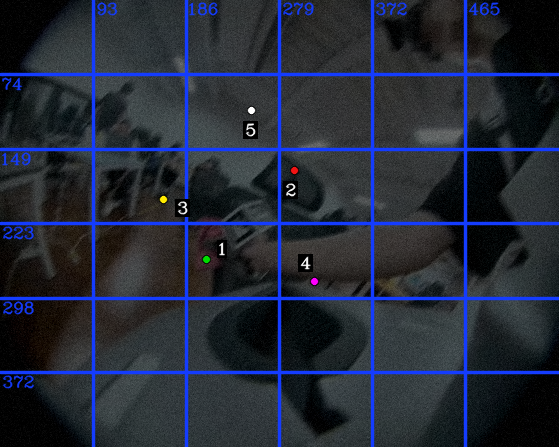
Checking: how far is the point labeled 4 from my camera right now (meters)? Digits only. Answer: 2.15
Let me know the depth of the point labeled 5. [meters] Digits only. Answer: 3.00
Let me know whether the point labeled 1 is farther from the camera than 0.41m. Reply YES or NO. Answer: NO
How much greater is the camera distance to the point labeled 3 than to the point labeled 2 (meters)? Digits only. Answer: 1.60
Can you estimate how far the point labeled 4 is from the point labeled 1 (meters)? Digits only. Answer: 2.23
